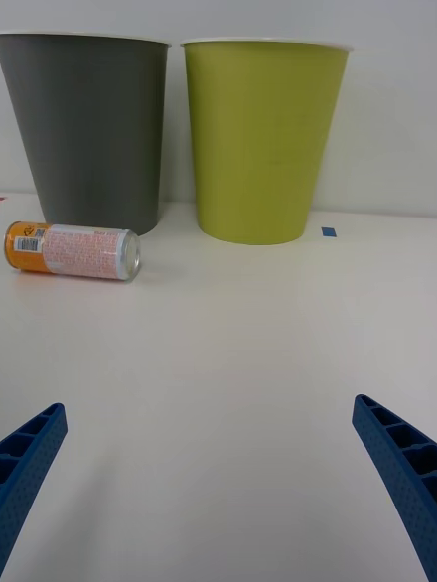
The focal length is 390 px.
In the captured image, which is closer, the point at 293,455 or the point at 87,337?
the point at 293,455

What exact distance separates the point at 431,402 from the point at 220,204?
13.15 inches

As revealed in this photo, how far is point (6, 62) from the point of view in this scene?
41.1 cm

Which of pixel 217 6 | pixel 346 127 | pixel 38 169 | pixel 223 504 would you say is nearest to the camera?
pixel 223 504

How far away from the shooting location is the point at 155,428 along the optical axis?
24.6 cm

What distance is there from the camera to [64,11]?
1.806 ft

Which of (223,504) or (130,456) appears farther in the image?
(130,456)

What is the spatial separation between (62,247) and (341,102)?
1.487 feet

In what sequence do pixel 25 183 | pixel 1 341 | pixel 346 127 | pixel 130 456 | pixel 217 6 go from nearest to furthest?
pixel 130 456, pixel 1 341, pixel 217 6, pixel 346 127, pixel 25 183

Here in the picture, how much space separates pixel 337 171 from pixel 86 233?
428 mm

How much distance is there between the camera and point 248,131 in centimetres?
44.5

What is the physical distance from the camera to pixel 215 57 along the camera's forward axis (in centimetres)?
41.7

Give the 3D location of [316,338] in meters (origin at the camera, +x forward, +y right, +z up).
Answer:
(0.340, 0.085, -0.041)

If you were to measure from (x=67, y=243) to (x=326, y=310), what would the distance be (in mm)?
268

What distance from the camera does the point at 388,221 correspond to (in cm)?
63.1

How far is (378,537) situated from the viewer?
19.2cm

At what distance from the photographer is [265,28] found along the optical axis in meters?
0.535

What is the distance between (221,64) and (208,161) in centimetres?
11.0

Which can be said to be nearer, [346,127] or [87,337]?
[87,337]

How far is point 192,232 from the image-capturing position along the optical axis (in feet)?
1.815

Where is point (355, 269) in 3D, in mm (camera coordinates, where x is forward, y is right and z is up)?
(467, 162, 25)

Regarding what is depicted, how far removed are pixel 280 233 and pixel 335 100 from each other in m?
0.171

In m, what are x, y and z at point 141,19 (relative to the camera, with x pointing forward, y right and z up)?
(0.544, -0.108, 0.380)
